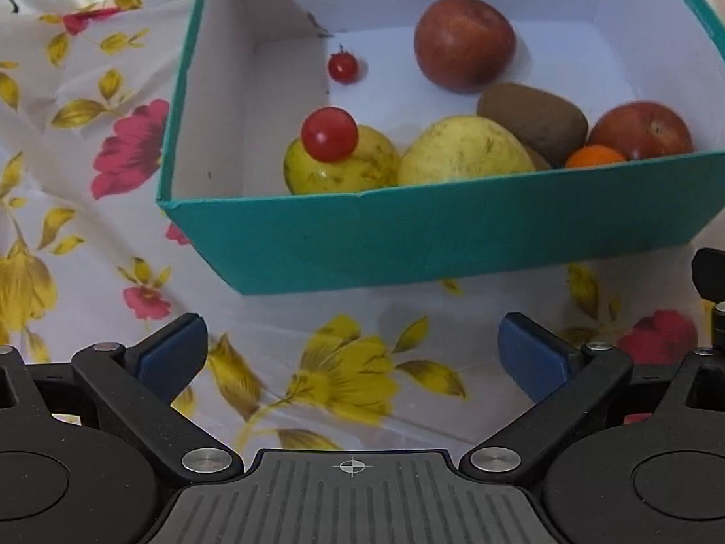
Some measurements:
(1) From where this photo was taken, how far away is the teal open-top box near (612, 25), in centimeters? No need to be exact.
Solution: Around 32cm
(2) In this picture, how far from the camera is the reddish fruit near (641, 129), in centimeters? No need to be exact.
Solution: Around 23cm
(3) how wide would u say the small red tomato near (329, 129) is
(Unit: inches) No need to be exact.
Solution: Around 1in
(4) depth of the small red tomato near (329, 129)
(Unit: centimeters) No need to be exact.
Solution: Around 22cm
